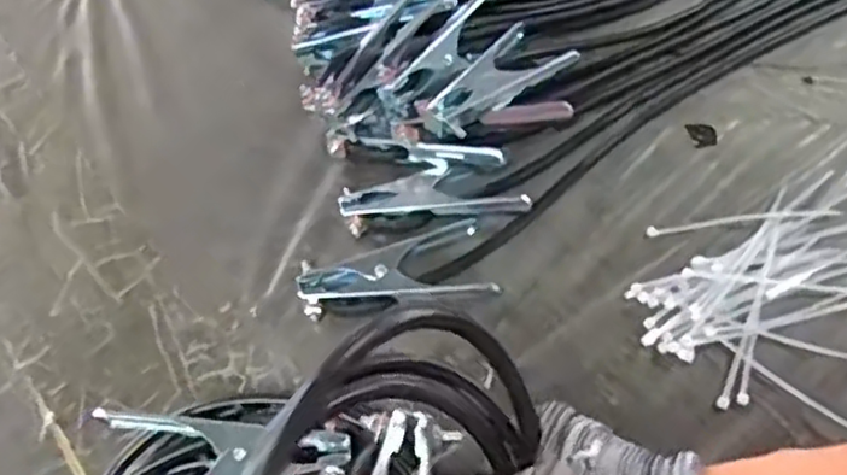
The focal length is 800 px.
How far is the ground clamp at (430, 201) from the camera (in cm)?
59.9
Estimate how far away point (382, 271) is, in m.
0.552
